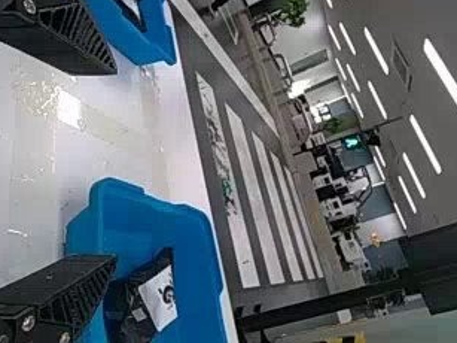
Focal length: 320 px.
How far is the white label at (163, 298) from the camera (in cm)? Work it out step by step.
True size ~ 5.4 cm
Edge pixels: (154, 278), (173, 319)
Apparent size = sqrt((173 - 154)**2 + (319 - 278)**2) = 45 px
Depth = focal length * true size / apparent size = 320 * 5.4 / 45 = 38.4 cm
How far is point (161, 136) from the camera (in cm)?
63.6
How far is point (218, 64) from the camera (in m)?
4.599
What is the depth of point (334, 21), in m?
7.495
